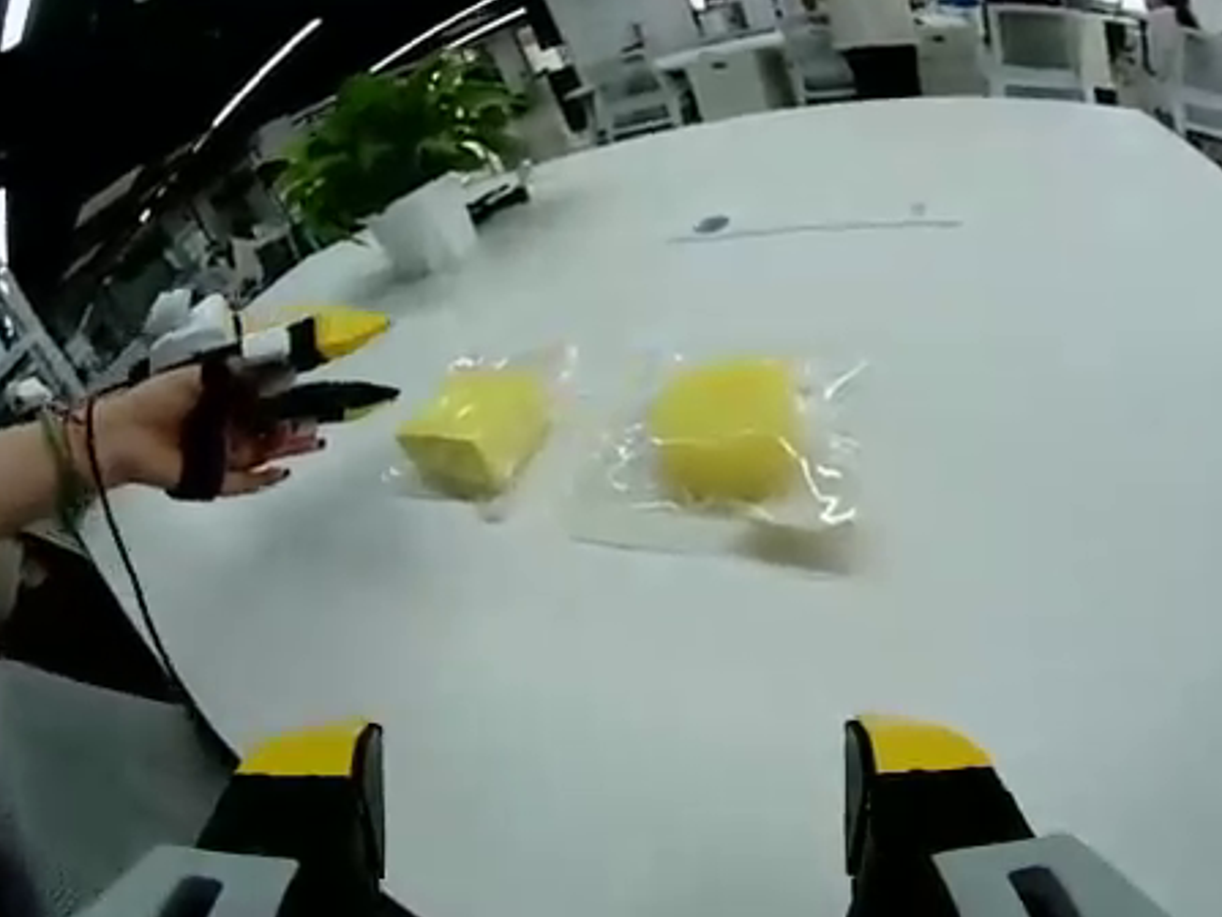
With pixel x growing to the right, is the x of the yellow block @ (726, 424) minus the x of the potted plant negative or positive? -> Positive.
To slide the yellow block @ (726, 424) until it touches the potted plant, which way, right or left, must the yellow block @ (726, 424) be pushed as seen in the image? -> Left.
With y measured downward from the top of the image, whose center has the higher y number, the potted plant or the yellow block @ (726, 424)? -> The yellow block.
